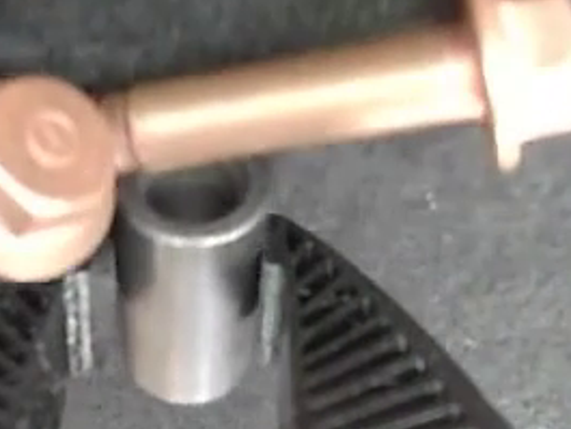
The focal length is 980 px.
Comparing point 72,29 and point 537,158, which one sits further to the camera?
point 537,158

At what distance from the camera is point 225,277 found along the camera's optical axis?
0.12 metres

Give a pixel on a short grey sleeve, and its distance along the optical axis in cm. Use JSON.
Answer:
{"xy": [190, 242], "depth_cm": 11.2}

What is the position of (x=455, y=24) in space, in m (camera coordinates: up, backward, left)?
(0.021, -0.110, -0.019)

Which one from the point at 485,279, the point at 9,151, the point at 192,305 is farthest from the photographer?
the point at 485,279

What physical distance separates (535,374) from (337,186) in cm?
6.1

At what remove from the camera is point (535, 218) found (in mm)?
145

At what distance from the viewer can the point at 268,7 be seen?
0.364 ft

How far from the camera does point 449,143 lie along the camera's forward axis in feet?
0.43

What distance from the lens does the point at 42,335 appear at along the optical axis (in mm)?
106

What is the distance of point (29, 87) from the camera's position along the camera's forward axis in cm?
9.9

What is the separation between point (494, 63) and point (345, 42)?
19mm

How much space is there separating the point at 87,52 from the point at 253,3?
2.1 cm

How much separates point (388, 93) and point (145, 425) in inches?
3.82

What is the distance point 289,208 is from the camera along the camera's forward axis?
0.455 ft

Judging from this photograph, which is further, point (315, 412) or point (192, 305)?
point (192, 305)

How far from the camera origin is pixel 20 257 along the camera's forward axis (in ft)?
0.33

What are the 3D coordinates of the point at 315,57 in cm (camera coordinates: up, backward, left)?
(1.8, -11.1, -0.4)
